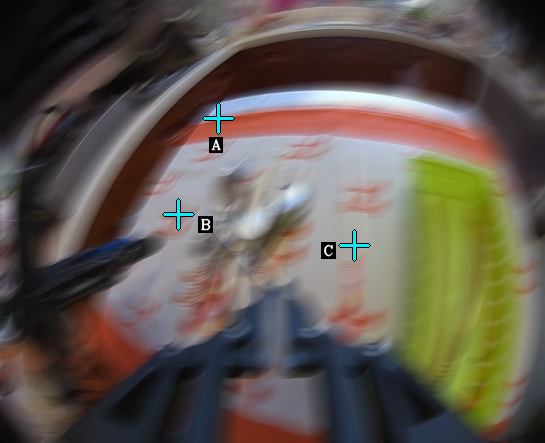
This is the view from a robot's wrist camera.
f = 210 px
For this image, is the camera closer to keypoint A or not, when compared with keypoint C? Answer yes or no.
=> no
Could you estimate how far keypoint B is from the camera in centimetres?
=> 29.8 cm
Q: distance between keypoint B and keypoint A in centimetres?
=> 27.5 cm
